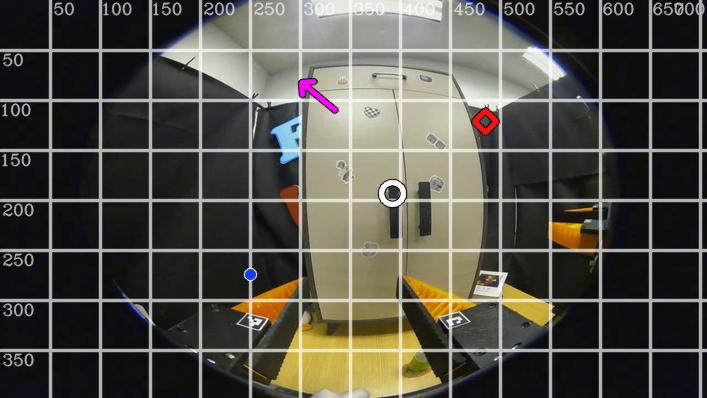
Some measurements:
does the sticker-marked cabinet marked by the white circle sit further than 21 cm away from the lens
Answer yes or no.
yes
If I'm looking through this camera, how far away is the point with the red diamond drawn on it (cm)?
91.2 cm
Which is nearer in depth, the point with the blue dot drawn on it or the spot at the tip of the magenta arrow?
the point with the blue dot drawn on it
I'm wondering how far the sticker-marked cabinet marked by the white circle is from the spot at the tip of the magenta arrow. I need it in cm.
158.1 cm
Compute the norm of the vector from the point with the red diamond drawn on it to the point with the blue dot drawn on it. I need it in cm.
194.0 cm
